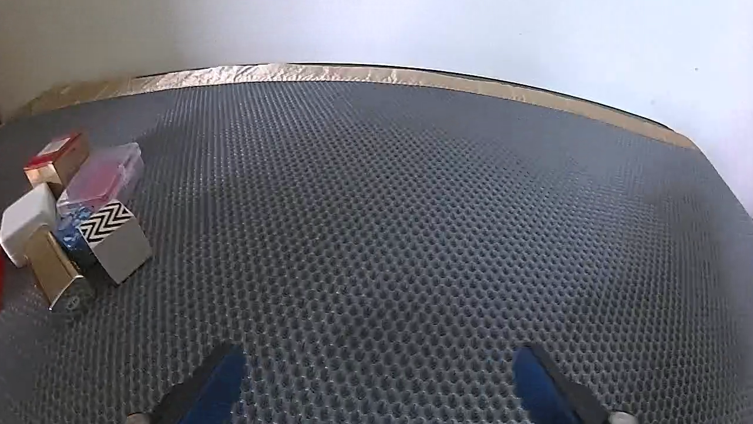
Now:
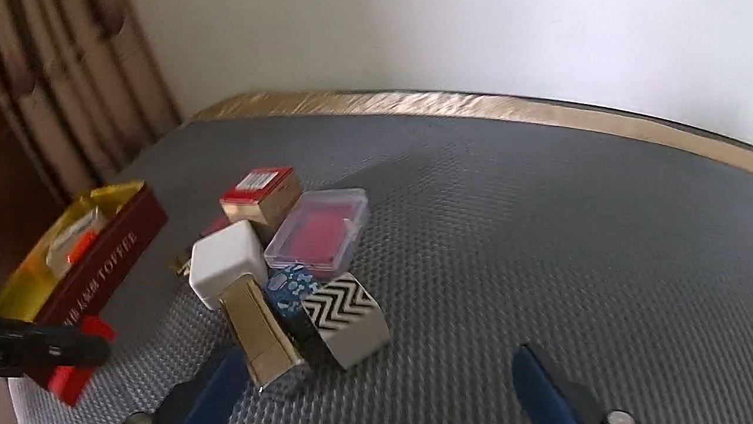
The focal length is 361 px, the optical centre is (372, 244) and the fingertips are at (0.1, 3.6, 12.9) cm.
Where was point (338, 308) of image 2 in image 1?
[104, 224]
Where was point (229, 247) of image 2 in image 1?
[30, 206]
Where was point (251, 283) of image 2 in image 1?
[47, 232]
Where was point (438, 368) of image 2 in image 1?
[189, 268]
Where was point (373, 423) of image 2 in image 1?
[140, 323]
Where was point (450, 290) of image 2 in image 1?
[204, 213]
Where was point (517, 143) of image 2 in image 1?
[282, 97]
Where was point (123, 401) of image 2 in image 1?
out of view
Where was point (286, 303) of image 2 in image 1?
[70, 235]
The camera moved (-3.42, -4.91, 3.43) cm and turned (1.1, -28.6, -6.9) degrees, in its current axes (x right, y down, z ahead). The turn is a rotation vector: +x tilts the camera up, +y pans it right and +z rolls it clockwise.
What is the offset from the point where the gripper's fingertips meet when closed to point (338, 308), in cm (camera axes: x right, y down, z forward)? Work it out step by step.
In image 1: (104, 224)
Lens distortion: too large to triangulate
Depth ≈ 16.9 cm
Right of the camera = (x - centre x) × depth / focal length = (338 - 372) × 16.9 / 361 = -1.6 cm
Down from the camera = (y - centre y) × depth / focal length = (308 - 244) × 16.9 / 361 = 3.0 cm
From the fingertips = (right, down, depth) - fingertips = (-1.6, 3.0, 16.9) - (0.1, 3.6, 12.9) = (-1.7, -0.6, 4.0) cm
Between the fingers? no
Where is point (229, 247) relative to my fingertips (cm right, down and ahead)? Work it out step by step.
In image 1: (30, 206)
Lens distortion: too large to triangulate
Depth ≈ 23.1 cm
Right of the camera ≈ -9.7 cm
Down from the camera ≈ 0.2 cm
From the fingertips = (right, down, depth) - fingertips = (-9.7, 0.2, 23.1) - (0.1, 3.6, 12.9) = (-9.8, -3.4, 10.2) cm
Between the fingers? no
